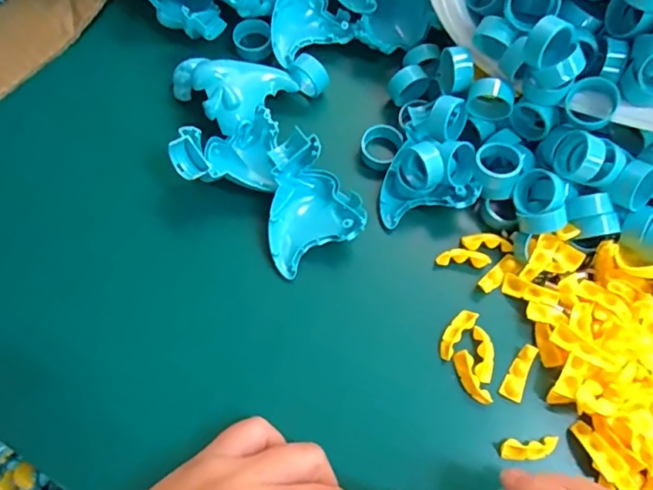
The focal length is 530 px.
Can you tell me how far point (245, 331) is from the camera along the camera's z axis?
309 mm

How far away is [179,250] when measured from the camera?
329mm

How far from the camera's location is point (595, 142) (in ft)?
0.90

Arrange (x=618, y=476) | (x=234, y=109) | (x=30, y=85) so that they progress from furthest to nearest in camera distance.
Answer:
(x=30, y=85), (x=234, y=109), (x=618, y=476)

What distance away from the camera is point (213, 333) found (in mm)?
315

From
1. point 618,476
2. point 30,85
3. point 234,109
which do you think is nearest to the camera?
point 618,476

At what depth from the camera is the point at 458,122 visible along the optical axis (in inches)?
12.21

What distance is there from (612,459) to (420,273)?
0.13m

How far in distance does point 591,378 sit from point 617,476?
47 mm

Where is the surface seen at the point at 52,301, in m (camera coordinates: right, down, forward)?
(-0.174, 0.036, 0.339)

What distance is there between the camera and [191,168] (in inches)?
11.76

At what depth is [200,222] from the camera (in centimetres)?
32.3

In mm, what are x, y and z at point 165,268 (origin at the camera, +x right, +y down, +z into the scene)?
(-100, 15, 330)

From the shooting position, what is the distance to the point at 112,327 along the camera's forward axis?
331mm

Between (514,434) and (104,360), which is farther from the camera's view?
(104,360)

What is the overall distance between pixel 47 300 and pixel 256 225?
0.15m

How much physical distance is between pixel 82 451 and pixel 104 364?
5.0 centimetres

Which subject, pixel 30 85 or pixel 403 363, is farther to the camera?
pixel 30 85

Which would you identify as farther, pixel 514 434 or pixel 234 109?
pixel 234 109

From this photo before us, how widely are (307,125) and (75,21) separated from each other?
0.563ft

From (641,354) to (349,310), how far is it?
6.05 inches

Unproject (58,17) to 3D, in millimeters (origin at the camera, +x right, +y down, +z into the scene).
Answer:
(-177, -150, 352)

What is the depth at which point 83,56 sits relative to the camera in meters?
0.35
